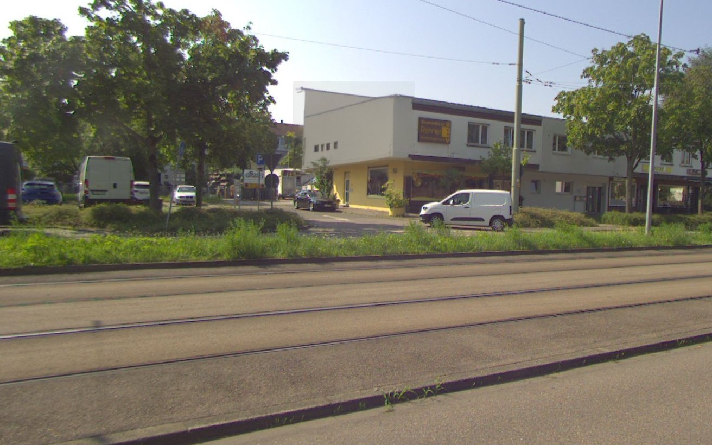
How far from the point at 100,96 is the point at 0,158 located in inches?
180

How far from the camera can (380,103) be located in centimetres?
3347

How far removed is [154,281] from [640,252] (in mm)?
12506

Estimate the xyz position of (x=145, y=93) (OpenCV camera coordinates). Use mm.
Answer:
(-7099, -4239, 18642)

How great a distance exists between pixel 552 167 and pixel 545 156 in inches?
42.5

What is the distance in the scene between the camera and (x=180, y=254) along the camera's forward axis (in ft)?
33.0

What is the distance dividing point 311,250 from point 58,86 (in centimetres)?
1069

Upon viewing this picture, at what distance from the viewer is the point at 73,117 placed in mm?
20244

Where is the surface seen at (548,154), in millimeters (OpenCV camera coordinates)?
(14111, -4748, 37978)

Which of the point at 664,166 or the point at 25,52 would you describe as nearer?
the point at 25,52

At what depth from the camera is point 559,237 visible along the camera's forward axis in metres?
14.8

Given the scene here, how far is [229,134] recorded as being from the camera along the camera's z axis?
28.2 metres

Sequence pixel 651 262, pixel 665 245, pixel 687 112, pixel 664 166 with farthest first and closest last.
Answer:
pixel 664 166, pixel 687 112, pixel 665 245, pixel 651 262

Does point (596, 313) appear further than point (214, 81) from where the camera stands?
No

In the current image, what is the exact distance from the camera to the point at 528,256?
12.6 m

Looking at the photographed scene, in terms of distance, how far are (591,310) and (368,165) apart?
108ft

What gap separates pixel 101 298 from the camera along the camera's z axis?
6.80 m

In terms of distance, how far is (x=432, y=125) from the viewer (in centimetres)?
3303

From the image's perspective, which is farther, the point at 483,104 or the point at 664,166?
the point at 664,166

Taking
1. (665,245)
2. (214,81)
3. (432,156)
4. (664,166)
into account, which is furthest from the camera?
(664,166)

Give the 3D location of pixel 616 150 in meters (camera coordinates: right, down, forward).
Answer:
(17.67, -4.65, 34.91)

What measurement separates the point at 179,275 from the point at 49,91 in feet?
40.2

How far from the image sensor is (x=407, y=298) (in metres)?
7.31
